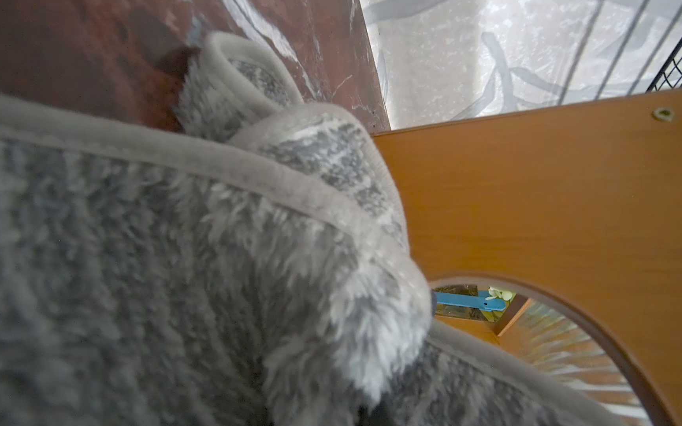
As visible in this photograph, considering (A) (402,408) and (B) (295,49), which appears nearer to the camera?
(A) (402,408)

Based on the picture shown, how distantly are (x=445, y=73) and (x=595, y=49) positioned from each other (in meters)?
0.160

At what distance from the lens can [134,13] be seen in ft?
0.231

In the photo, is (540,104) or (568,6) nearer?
(568,6)

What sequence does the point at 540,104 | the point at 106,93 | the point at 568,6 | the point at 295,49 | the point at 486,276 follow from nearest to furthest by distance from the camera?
1. the point at 106,93
2. the point at 486,276
3. the point at 295,49
4. the point at 568,6
5. the point at 540,104

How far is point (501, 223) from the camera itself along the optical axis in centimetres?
12.7

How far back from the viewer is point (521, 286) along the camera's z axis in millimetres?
117

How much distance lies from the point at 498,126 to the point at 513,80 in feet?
0.958

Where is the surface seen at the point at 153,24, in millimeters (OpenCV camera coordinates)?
(-55, -52, 75)

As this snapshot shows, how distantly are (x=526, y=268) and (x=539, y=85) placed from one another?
35.7 centimetres

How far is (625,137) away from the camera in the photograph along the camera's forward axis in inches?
5.09

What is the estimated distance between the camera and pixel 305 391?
0.061 metres

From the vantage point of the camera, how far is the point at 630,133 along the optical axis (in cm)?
12.9

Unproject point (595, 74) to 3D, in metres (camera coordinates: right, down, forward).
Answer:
(0.314, -0.161, 0.343)

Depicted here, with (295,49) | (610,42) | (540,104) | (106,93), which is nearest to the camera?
(106,93)

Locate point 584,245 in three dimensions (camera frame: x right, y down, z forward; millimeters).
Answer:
(103, 13, 118)

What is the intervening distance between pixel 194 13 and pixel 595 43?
0.424 m

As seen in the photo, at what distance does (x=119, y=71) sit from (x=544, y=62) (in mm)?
434

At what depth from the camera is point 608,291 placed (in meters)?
0.110

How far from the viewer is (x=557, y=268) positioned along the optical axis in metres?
0.116

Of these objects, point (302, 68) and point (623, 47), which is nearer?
point (302, 68)

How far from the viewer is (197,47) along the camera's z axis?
0.089 m

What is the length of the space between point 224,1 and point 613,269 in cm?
18.5
